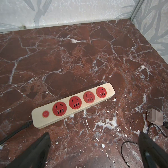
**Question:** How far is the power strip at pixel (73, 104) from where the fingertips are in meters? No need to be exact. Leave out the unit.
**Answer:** 0.18

